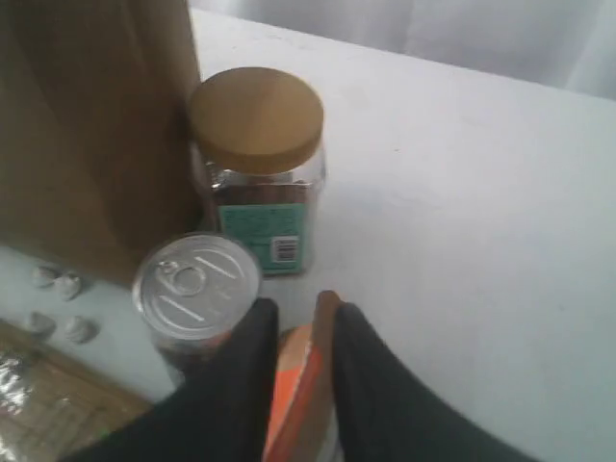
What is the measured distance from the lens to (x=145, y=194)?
33.5 centimetres

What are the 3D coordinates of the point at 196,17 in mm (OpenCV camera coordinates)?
(-161, -278, 692)

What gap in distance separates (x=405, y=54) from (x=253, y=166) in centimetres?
51.1

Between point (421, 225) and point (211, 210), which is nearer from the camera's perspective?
point (211, 210)

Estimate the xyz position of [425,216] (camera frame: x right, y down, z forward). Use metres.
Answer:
(0.118, 0.007, 0.476)

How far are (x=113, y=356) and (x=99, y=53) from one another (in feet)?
0.77

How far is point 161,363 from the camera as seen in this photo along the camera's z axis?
37.0 cm

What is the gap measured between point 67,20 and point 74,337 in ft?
0.84

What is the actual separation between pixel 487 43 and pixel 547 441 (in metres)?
0.53

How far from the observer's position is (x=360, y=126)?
0.56m

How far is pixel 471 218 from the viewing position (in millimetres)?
477

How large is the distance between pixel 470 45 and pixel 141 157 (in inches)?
21.55

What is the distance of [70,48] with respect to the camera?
0.23 metres

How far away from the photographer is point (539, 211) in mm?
485

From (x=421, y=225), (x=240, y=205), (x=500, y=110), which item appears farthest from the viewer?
(x=500, y=110)

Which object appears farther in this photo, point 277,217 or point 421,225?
point 421,225

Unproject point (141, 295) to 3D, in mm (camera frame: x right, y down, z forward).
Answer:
(-97, 50, 278)

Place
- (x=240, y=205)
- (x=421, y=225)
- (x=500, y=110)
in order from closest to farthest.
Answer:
(x=240, y=205), (x=421, y=225), (x=500, y=110)

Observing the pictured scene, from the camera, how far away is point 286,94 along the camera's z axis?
0.34 metres

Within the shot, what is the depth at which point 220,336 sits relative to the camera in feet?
0.88

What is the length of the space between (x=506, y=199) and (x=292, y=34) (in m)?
0.38

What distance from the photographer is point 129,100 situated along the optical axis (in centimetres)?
28.3

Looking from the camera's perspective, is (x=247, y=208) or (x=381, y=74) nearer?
(x=247, y=208)
